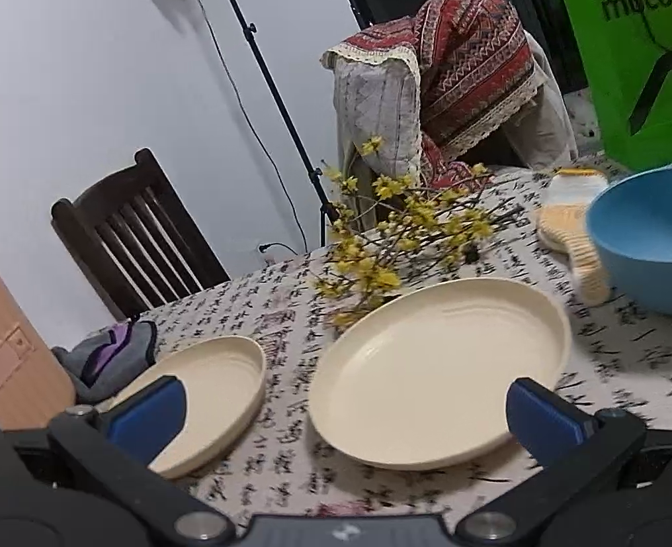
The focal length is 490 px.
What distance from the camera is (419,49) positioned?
95.3cm

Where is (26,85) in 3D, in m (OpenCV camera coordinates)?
(-0.648, -0.385, 0.822)

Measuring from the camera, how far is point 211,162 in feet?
5.206

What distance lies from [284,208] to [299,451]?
1689mm

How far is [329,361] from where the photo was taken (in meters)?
0.402

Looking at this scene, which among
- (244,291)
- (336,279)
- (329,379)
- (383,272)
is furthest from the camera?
(244,291)

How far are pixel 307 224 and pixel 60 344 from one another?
4.131 feet

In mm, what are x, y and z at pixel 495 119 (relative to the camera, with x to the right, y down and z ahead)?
(352, -341, 1017)

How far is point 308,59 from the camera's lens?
1.687m

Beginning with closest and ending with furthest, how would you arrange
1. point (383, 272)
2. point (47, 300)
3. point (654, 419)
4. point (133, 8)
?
point (654, 419) < point (383, 272) < point (47, 300) < point (133, 8)

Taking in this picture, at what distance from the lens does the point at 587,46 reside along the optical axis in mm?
496

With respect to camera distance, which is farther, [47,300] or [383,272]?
[47,300]

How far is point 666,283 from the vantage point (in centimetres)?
26.4

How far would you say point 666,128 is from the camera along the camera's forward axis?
47.4 centimetres

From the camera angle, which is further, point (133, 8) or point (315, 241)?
point (315, 241)

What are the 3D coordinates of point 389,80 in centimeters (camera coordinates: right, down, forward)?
(10.7, -38.8, 93.6)

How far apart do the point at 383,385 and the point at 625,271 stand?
0.663 feet

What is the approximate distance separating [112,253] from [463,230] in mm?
727

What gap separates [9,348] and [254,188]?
57.11 inches

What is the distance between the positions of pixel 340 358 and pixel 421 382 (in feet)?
0.242

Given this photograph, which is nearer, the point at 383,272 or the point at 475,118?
the point at 383,272

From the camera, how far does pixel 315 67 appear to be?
1.703 m

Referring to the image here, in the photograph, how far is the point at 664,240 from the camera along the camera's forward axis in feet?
1.146
